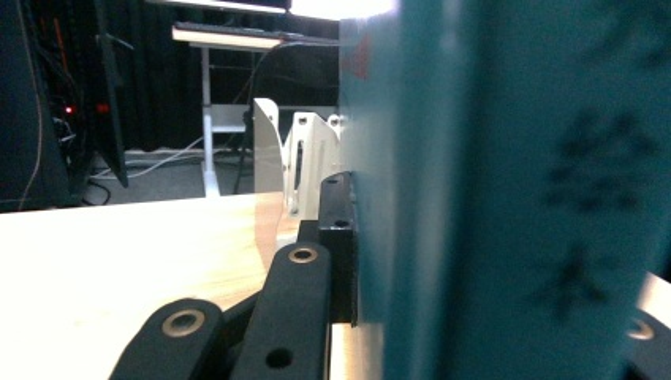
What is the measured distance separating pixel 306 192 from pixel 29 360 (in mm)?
280

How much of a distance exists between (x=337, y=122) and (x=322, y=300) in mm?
339

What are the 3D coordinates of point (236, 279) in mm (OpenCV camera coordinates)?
(-103, 92, 356)

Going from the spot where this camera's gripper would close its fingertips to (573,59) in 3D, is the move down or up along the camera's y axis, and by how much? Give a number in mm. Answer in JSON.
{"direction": "up", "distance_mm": 21}

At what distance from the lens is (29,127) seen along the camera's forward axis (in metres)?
1.108

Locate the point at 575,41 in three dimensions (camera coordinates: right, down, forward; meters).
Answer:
(0.024, -0.015, 0.034)

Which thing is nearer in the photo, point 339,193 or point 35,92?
point 339,193

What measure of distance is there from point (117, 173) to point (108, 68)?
0.419 m

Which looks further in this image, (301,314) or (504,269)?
(301,314)

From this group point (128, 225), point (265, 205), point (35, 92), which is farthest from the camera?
point (35, 92)

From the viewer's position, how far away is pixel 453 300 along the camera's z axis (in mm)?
45

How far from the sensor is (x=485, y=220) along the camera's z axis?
4.1 centimetres

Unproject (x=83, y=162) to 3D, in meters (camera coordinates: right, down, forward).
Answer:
(-1.117, -0.125, 1.508)

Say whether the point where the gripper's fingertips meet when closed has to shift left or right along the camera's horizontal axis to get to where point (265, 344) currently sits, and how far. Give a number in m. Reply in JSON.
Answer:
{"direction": "left", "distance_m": 0.021}

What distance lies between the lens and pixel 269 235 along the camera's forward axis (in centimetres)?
33.0

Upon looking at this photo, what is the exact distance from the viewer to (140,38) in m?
1.691

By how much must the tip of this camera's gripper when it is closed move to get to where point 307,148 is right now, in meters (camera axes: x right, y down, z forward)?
(-0.041, -0.055, 0.276)

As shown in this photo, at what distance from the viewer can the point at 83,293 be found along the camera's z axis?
314mm

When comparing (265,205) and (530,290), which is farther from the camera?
(265,205)

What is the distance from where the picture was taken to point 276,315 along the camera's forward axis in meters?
0.062

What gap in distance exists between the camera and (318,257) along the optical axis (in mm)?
80

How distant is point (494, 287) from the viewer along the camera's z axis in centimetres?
4.3

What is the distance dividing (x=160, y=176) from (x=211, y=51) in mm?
686

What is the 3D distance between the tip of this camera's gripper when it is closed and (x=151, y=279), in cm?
30.8

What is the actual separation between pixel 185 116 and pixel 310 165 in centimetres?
178.5

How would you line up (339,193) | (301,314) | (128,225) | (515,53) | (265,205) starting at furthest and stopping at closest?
(128,225)
(265,205)
(339,193)
(301,314)
(515,53)

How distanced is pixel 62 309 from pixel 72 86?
1.709 meters
